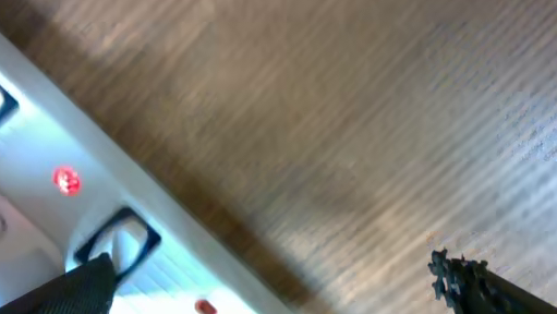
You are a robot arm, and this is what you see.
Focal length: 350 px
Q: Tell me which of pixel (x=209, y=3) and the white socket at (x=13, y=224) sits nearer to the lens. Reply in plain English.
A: The white socket at (x=13, y=224) is closer to the camera.
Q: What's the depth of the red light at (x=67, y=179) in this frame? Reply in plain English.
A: Roughly 0.099 metres.
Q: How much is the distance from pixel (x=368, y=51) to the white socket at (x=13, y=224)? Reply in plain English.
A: Somewhere around 0.103 metres.
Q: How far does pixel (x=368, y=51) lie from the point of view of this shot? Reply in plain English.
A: That's 0.106 metres.
